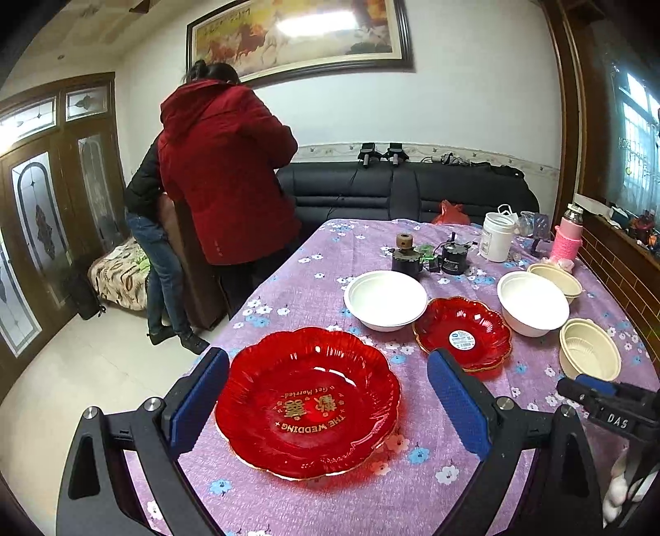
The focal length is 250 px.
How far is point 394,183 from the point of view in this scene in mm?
1450

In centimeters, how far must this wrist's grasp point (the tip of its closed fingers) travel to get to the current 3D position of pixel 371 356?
18.1

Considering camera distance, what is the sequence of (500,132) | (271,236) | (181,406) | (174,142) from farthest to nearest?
(500,132), (271,236), (174,142), (181,406)

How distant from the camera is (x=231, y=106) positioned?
60.8 cm

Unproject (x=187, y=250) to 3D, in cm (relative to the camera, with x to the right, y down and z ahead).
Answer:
(-75.8, -14.7, 120.0)

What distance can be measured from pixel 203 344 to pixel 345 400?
52.47 inches

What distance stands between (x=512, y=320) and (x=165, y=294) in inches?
59.01

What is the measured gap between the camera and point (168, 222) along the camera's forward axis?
110.3 centimetres

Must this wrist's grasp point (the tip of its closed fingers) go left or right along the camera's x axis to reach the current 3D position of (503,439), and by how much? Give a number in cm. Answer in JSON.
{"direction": "right", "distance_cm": 5.2}

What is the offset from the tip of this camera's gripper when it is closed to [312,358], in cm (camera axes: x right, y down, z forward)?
(-2.1, 7.3, 19.6)

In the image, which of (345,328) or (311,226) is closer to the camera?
(345,328)

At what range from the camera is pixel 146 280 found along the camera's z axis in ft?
4.658

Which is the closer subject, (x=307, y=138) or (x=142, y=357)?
(x=142, y=357)

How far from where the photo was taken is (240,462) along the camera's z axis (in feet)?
0.685

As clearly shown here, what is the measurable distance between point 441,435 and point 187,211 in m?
1.363

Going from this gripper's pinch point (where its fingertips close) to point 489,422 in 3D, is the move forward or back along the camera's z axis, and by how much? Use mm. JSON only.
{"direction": "back", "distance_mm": 71}

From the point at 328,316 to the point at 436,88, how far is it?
1.739 metres

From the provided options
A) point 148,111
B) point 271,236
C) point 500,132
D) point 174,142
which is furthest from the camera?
point 148,111

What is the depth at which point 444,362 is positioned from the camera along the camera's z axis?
97 mm

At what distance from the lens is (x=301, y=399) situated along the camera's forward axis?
0.288m

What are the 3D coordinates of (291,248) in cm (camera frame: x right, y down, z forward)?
(-15.4, -12.0, 103.0)

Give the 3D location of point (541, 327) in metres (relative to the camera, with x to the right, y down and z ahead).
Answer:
(0.325, 0.076, 0.281)

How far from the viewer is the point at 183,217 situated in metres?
1.123

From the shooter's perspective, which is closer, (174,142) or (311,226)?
(174,142)

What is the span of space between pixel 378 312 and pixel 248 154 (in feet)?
2.112

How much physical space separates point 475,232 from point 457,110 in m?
1.261

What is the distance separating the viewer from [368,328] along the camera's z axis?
0.395m
